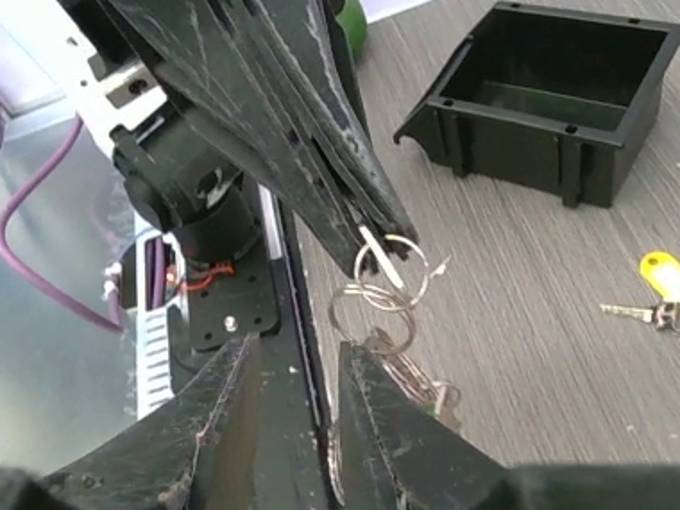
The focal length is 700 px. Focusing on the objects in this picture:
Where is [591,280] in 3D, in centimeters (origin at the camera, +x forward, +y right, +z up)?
(47.9, 16.9, -1.7)

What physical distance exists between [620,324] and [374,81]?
32.5cm

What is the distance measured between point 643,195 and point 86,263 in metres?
0.454

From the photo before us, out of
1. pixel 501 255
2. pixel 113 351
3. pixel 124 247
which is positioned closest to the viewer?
pixel 501 255

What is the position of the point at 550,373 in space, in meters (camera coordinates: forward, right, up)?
(0.447, 0.133, -0.075)

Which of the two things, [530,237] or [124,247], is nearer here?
[530,237]

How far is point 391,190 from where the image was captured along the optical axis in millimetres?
168

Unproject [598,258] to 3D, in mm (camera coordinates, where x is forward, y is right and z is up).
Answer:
(487, 176, -3)

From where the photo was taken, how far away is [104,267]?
0.602 m

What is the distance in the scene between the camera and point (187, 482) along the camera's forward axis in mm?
74

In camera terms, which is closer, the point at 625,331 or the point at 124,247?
the point at 625,331

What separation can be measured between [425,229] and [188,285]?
0.626 feet

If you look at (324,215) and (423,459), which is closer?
(423,459)

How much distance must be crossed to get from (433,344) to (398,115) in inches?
9.14

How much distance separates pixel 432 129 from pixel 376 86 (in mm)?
139

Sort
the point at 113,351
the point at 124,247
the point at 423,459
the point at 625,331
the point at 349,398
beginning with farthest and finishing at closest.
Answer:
the point at 124,247 → the point at 113,351 → the point at 625,331 → the point at 349,398 → the point at 423,459

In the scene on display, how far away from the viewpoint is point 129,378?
20.67 inches

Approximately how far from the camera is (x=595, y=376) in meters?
0.438

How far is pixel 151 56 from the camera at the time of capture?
187 mm

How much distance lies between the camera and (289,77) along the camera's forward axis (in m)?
0.159

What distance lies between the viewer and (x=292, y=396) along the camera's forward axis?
0.482 meters

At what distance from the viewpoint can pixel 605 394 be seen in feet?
1.412

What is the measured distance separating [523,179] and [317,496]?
0.275 metres
